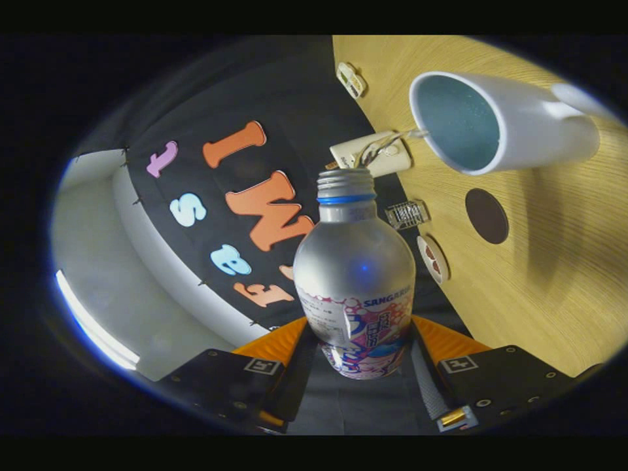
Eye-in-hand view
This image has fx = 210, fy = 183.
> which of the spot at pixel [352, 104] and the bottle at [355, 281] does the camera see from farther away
The spot at pixel [352, 104]
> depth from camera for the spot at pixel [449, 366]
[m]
About 0.056 meters
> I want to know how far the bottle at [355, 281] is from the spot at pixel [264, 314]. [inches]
About 60.5 inches
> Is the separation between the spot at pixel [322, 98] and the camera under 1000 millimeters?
Yes
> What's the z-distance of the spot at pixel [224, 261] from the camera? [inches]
About 43.5 inches
